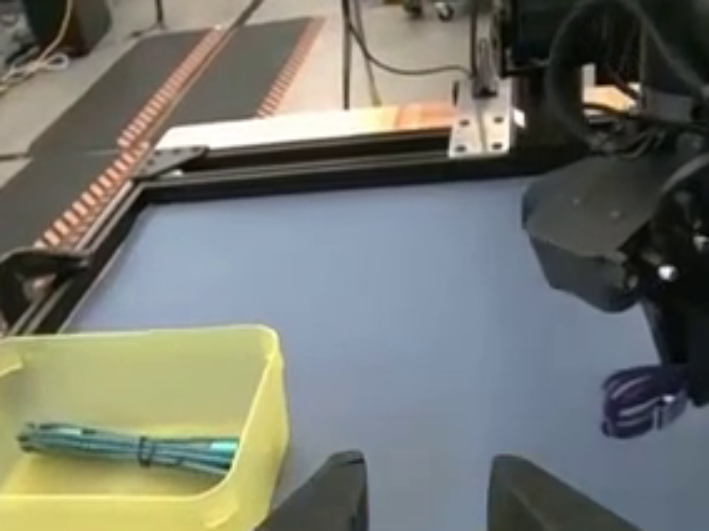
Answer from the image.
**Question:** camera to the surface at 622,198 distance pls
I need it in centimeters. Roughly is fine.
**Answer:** 32 cm

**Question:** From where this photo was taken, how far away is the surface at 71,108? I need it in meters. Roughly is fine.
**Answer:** 3.59 m

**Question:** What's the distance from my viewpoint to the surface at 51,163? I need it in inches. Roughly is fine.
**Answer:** 124 in

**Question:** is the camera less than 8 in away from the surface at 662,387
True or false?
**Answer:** false

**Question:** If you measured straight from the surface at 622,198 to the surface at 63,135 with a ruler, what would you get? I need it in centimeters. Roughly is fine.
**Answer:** 334 cm

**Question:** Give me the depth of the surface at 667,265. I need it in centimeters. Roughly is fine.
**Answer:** 31 cm

